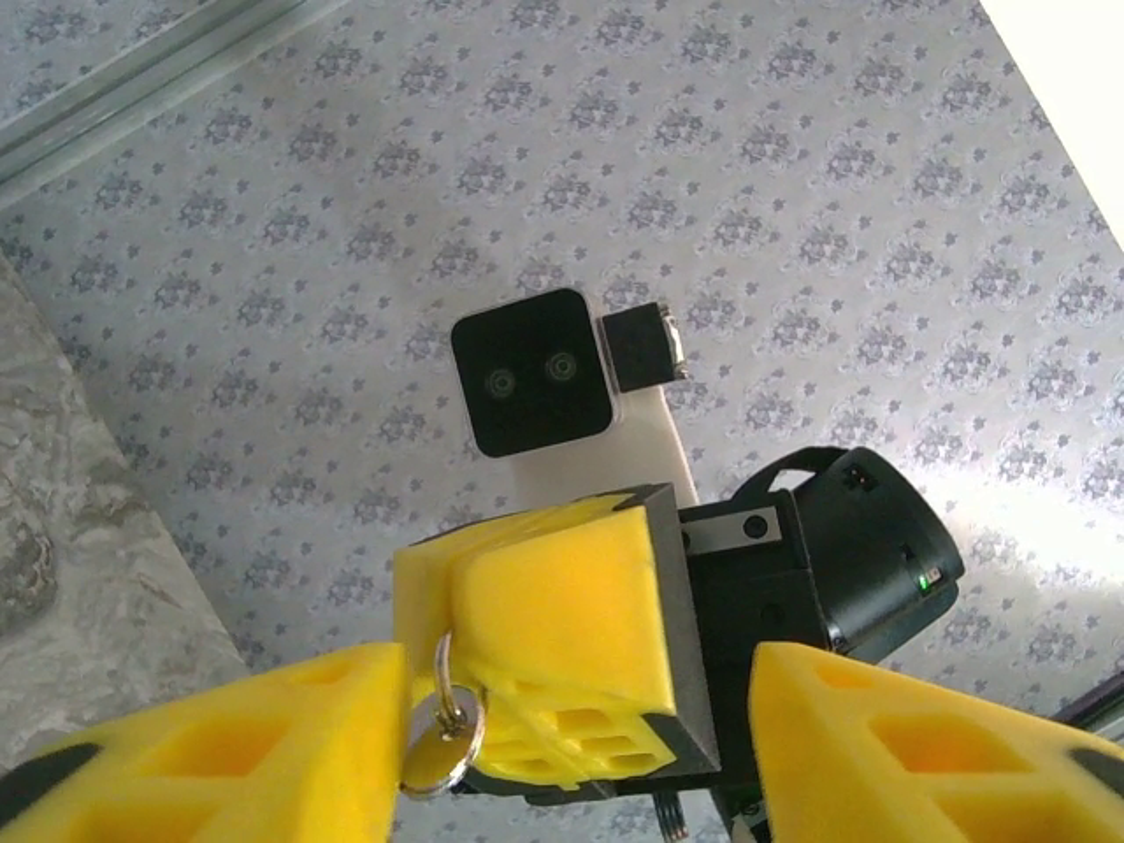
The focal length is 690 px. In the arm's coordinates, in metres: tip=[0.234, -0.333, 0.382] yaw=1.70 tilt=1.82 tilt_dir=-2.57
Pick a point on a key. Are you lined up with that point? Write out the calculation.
Key: pixel (436, 747)
Where the gripper would land if lowered vertically: (472, 747)
Gap right in the image ≈ -0.002 m
Gap up in the image ≈ 0.000 m
Image right, in the arm's axes = (cos(yaw), sin(yaw)) = (cos(1.70), sin(1.70)) = (-0.129, 0.992)
Image up, in the arm's axes = (-sin(yaw), cos(yaw)) = (-0.992, -0.129)
Move = gap right × image right + gap up × image up = -0.002 × (-0.129, 0.992) + 0.000 × (-0.992, -0.129) = (0.000, -0.002) m
Goal = tip + move = (0.234, -0.333) + (0.000, -0.002) = (0.234, -0.335) m
Length of the move = √(0.000² + (-0.002)²) = 0.002 m
Lined up (within 0.02 m)? 0.002 < 0.02, so yes
